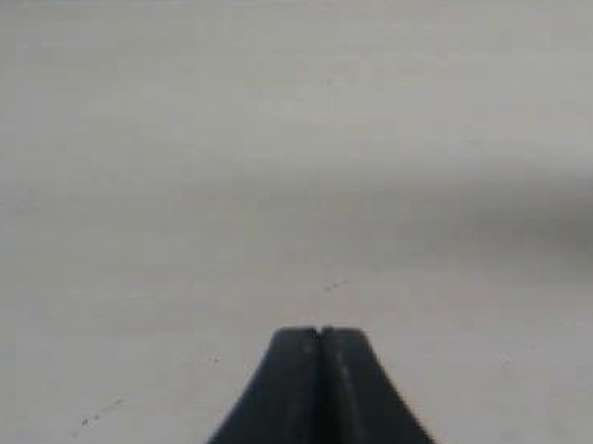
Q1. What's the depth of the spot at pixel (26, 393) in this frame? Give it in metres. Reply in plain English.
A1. I'd estimate 0.338 meters.

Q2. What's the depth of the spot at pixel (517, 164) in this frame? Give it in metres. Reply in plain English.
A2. I'd estimate 0.450 meters.

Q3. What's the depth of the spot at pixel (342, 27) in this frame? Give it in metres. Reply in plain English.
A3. I'd estimate 0.605 meters.

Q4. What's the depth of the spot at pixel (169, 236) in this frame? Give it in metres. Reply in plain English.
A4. I'd estimate 0.413 meters.

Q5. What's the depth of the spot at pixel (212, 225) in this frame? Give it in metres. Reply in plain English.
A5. I'd estimate 0.419 meters.

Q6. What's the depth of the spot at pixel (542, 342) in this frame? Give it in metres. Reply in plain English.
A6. I'd estimate 0.345 meters.

